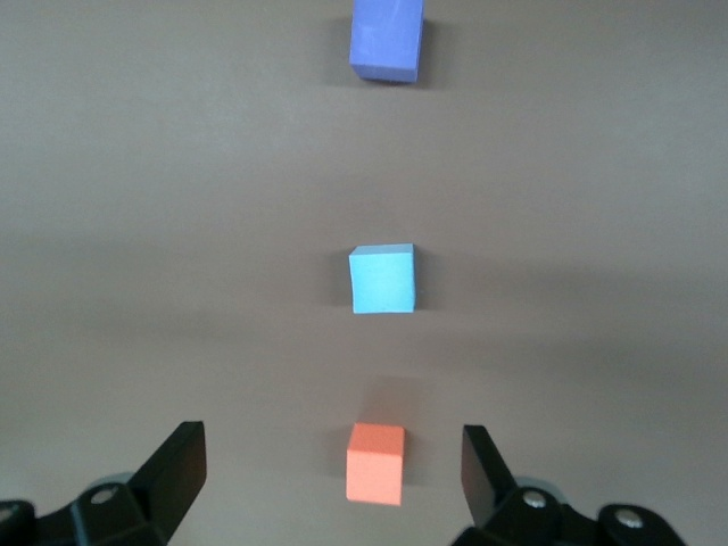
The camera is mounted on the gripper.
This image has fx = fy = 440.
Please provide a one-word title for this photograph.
Blocks
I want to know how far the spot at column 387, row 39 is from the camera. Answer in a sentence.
The scene depth at the spot at column 387, row 39 is 38.5 cm.
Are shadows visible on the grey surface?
Yes, soft shadows are visible on the grey surface.
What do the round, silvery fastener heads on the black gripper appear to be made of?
They appear to be made of metal.
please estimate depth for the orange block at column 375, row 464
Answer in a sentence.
The camera sees the orange block at column 375, row 464 at a depth of 48.5 cm.
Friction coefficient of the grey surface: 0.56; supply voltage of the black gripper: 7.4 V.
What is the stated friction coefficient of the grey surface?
It is 0.56.
